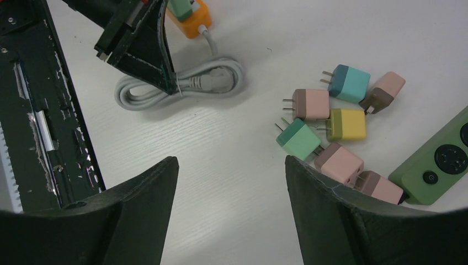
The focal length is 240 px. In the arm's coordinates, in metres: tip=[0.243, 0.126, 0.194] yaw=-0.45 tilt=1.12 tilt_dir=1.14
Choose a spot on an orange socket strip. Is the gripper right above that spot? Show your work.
Orange socket strip: pixel (200, 19)
Where the gripper would land: (239, 176)
Gap right in the image ≈ -0.053 m
Gap up in the image ≈ 0.227 m
Image right, in the arm's axes = (cos(yaw), sin(yaw)) = (cos(-0.45), sin(-0.45)) = (0.900, -0.435)
Image up, in the arm's axes = (-sin(yaw), cos(yaw)) = (0.435, 0.900)
Move = gap right * image right + gap up * image up = -0.053 * (0.900, -0.435) + 0.227 * (0.435, 0.900) = (0.051, 0.227) m
Target = tip + move = (0.243, 0.126) + (0.051, 0.227) = (0.294, 0.353) m
Distance to move = sqrt(0.051^2 + 0.227^2) = 0.233 m
Lined up (within 0.02 m)? 0.233 >= 0.02, so no
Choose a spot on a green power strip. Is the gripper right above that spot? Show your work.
Green power strip: pixel (432, 169)
Where the gripper would land: (239, 176)
Gap right in the image ≈ 0.238 m
Gap up in the image ≈ 0.004 m
Image right, in the arm's axes = (cos(yaw), sin(yaw)) = (cos(-0.45), sin(-0.45)) = (0.900, -0.435)
Image up, in the arm's axes = (-sin(yaw), cos(yaw)) = (0.435, 0.900)
Move = gap right * image right + gap up * image up = 0.238 * (0.900, -0.435) + 0.004 * (0.435, 0.900) = (0.216, -0.100) m
Target = tip + move = (0.243, 0.126) + (0.216, -0.100) = (0.459, 0.026) m
Distance to move = sqrt(0.216^2 + (-0.100)^2) = 0.238 m
Lined up (within 0.02 m)? 0.238 >= 0.02, so no
